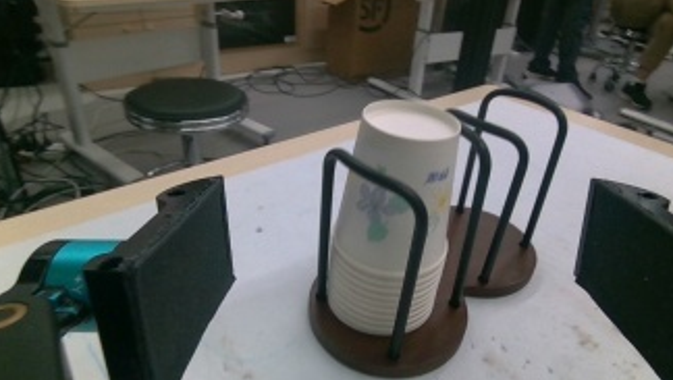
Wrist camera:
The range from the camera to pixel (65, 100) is 158 centimetres.
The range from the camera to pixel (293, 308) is 31 centimetres.
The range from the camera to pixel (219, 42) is 244 centimetres.
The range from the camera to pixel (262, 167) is 51 centimetres.
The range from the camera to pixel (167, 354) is 7 centimetres.
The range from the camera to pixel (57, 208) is 42 centimetres.
